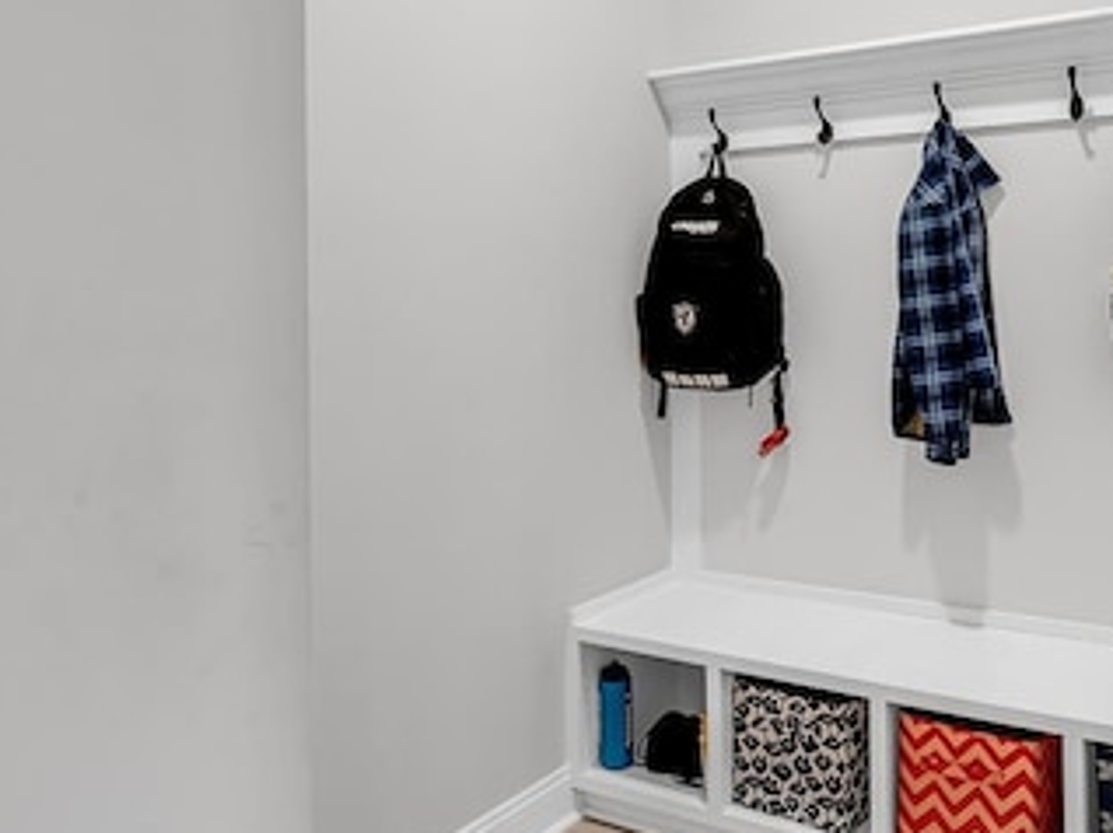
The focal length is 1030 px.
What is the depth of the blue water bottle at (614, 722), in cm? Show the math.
Edges: (614, 660), (617, 771)
Real size ≈ 25.7 cm
Size in the image = √((617 − 614)² + (771 − 660)²) = 111 px
Distance from the camera = focal length × real size / size in the image = 1030 × 25.7 / 111 = 238.5 cm
